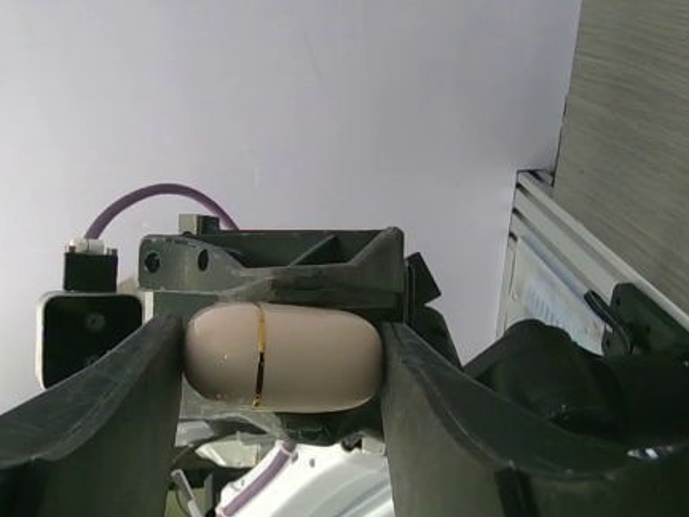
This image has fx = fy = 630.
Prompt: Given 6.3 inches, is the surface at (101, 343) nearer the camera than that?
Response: No.

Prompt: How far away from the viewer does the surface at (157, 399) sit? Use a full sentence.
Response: The surface at (157, 399) lies at roughly 10.7 centimeters from the camera.

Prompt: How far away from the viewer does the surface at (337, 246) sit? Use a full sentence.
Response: The range from the camera to the surface at (337, 246) is 20.4 centimeters.

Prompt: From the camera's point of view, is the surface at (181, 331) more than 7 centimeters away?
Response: Yes.

